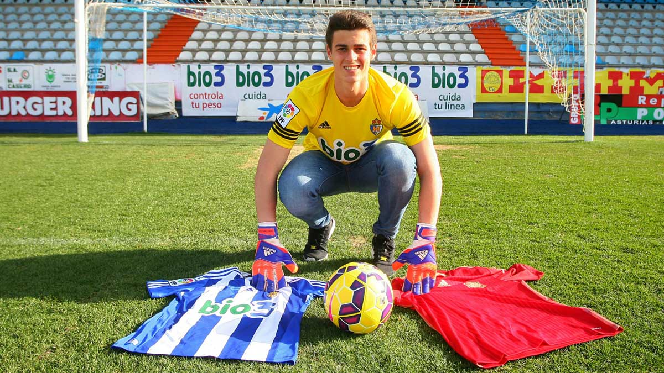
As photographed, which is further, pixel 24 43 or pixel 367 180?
pixel 24 43

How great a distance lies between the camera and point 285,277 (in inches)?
110

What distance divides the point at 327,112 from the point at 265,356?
1361mm

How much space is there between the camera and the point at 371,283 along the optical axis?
2275 mm

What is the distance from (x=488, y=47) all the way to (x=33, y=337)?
1663 centimetres

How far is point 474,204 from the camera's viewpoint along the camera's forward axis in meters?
4.62

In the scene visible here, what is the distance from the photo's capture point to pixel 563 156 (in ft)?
25.5

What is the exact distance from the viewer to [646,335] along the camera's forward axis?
2.11 metres

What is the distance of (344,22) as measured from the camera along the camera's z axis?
8.45 feet

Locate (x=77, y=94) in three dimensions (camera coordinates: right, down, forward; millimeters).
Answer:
(-4732, -1720, 9797)

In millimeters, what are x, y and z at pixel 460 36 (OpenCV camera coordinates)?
(4160, -4870, 17094)

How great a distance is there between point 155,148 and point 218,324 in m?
7.49

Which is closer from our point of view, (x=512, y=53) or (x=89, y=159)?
(x=89, y=159)

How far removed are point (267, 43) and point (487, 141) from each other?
8.98 metres

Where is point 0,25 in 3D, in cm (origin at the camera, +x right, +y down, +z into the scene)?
(-1133, -551, 1800)

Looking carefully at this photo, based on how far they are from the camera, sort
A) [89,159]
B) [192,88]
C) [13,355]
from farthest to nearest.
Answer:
1. [192,88]
2. [89,159]
3. [13,355]

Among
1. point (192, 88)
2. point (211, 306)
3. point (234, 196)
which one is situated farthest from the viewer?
point (192, 88)

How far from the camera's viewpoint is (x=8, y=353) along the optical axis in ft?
6.64

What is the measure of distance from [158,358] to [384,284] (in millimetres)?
970

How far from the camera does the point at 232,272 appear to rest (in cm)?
286

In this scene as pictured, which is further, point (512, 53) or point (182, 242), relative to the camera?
point (512, 53)

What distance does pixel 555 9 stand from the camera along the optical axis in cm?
988

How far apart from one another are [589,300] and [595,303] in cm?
4
